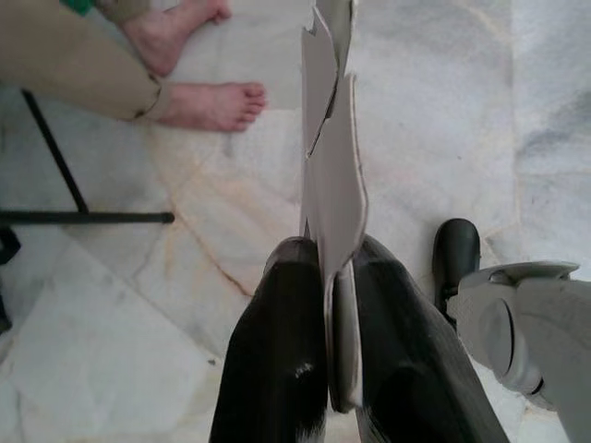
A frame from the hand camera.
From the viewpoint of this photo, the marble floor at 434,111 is 0.66 m away.
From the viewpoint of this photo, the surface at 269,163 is 0.71 m away.
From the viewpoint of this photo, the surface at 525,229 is 0.61 m away.
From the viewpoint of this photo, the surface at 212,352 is 0.69 m away.
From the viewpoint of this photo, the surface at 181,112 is 0.70 m away.
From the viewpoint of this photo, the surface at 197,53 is 0.77 m away.
